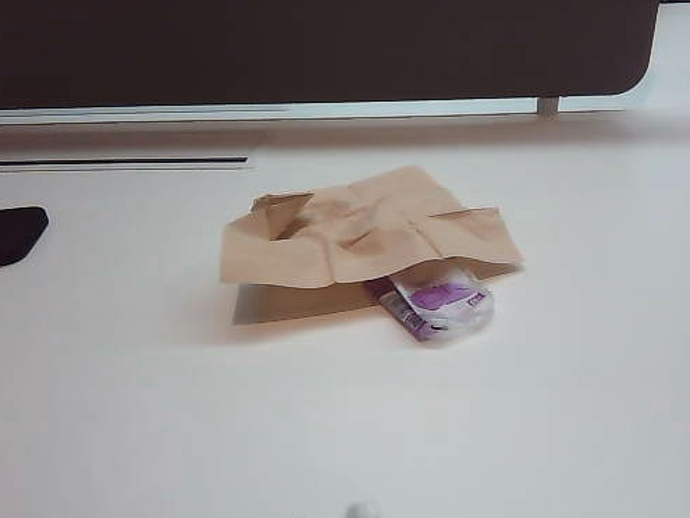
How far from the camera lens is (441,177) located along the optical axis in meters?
0.580

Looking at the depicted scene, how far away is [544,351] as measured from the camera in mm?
350

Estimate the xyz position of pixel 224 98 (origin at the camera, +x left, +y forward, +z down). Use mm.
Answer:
(136, 741, -182)

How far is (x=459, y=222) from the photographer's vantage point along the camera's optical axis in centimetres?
43.6

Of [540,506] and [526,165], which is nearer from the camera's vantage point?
[540,506]

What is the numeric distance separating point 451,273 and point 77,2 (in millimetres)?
534

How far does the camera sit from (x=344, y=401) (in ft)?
1.075

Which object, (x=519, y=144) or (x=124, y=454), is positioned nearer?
(x=124, y=454)

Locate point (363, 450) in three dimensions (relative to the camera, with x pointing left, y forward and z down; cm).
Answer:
(-0.9, 29.7, 9.1)

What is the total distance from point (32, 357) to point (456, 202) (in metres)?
0.320

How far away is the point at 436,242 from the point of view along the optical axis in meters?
0.410

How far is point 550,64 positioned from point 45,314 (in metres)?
0.542

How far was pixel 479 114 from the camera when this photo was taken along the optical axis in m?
0.734

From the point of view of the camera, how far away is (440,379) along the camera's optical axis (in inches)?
13.22

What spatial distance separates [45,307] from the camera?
1.422ft

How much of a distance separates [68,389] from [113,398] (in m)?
0.029

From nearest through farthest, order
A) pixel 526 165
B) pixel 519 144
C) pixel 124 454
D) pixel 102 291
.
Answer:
pixel 124 454 < pixel 102 291 < pixel 526 165 < pixel 519 144
